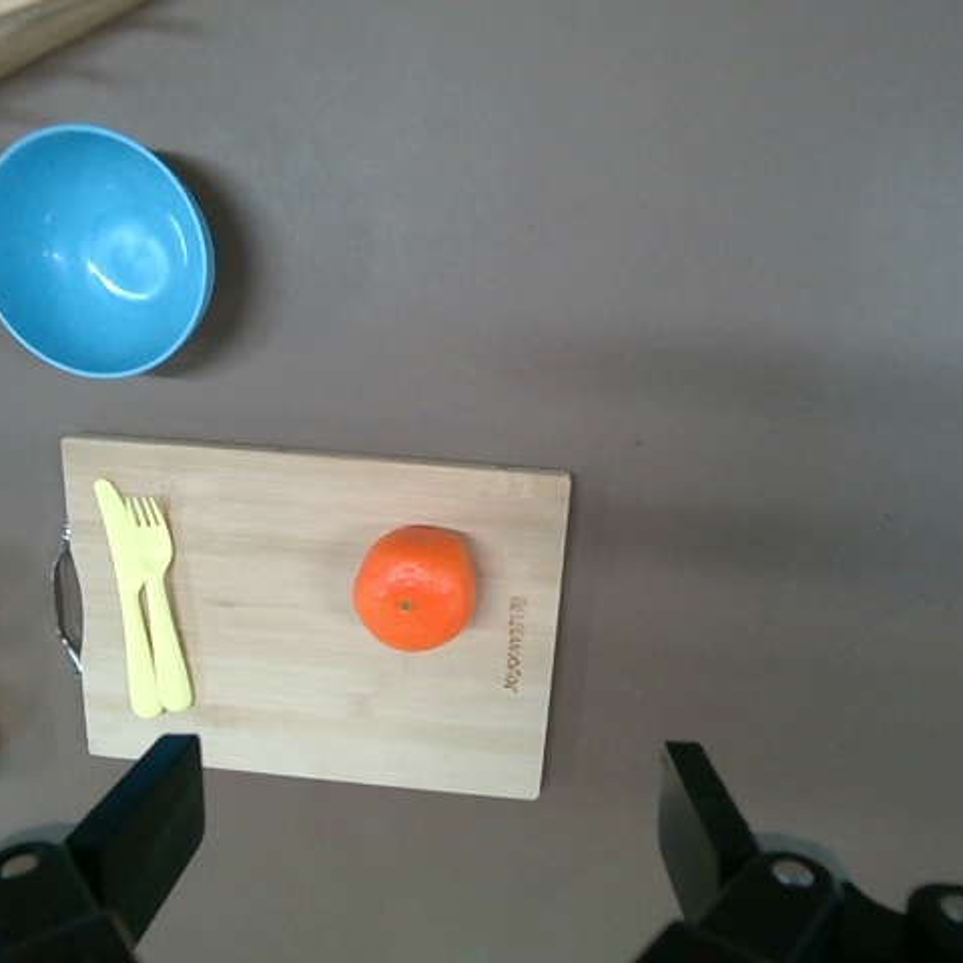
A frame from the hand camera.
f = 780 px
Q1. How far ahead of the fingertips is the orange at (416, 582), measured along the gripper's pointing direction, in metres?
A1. approx. 0.287 metres

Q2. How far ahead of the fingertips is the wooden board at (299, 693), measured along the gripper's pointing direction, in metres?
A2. approx. 0.367 metres

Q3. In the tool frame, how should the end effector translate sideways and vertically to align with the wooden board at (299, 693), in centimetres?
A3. 11.7 centimetres left, 11.2 centimetres down

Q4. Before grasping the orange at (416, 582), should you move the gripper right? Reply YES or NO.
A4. NO

